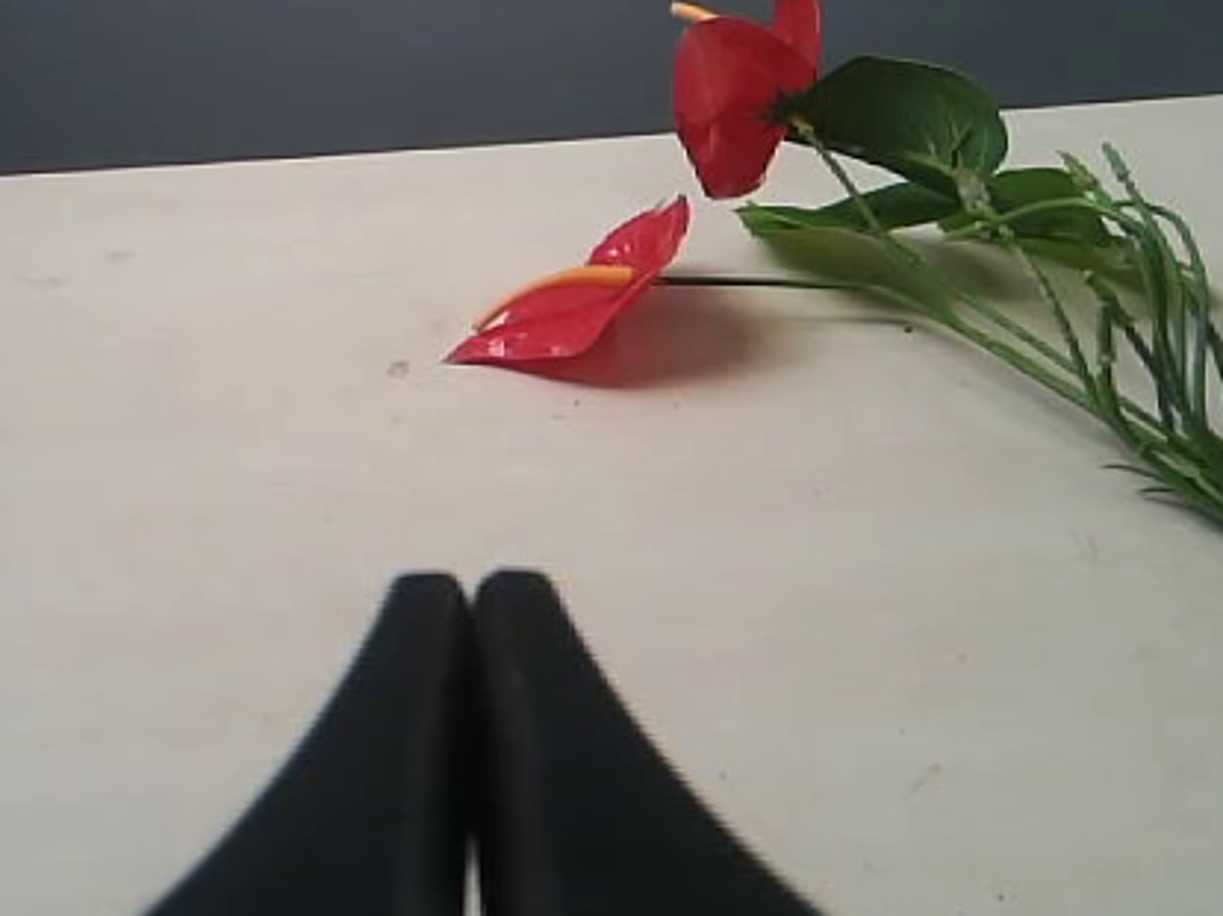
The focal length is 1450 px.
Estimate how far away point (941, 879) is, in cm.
33.0
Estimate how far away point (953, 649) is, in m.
0.394
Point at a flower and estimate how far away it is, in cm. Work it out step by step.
Location: (552, 319)
Opposite edges: (483, 364), (682, 237)
Size in pixels = sqrt((682 - 483)^2 + (364 - 237)^2) = 236 px
True size: about 8.8 cm
Distance = focal length * true size / size in pixels = 1450 * 8.8 / 236 = 54.1 cm
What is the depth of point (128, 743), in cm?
38.3
